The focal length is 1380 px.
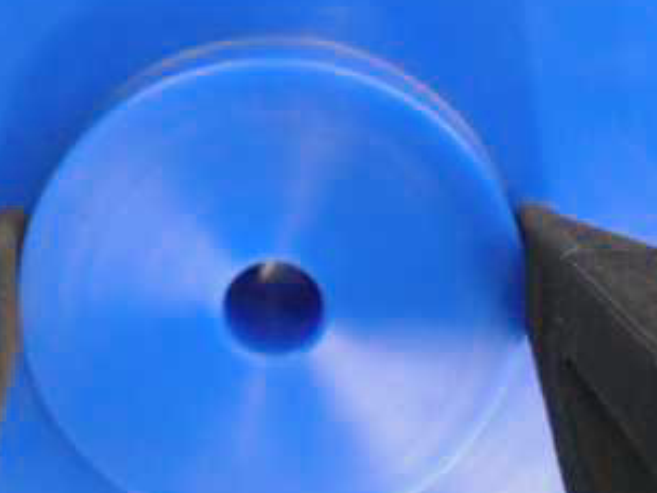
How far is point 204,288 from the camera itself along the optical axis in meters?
0.155

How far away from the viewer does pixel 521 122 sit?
17.4cm

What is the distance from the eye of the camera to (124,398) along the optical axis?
15.9 cm

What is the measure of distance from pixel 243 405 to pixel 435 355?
23 mm

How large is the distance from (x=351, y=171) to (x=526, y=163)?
0.031m

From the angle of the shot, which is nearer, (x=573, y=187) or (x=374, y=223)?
(x=374, y=223)

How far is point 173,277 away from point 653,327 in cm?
5.8

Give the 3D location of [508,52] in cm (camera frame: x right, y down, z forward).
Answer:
(2.3, -2.4, 17.2)

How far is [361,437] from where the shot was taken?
0.161 m

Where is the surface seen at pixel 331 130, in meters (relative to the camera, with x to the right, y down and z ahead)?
(0.000, -0.013, 0.152)

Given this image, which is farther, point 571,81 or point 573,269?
point 571,81

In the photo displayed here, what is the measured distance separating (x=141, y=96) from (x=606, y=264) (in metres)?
0.053

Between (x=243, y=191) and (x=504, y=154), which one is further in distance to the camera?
(x=504, y=154)

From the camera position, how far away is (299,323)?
0.162 m

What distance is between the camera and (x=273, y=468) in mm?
163

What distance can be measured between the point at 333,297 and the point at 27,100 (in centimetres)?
4.6

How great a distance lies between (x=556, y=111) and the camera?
173 mm

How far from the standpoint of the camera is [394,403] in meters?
0.160

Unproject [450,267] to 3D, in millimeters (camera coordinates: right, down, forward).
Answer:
(14, 2, 156)

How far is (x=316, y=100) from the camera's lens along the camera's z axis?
0.151 m

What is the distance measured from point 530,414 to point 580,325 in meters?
0.041
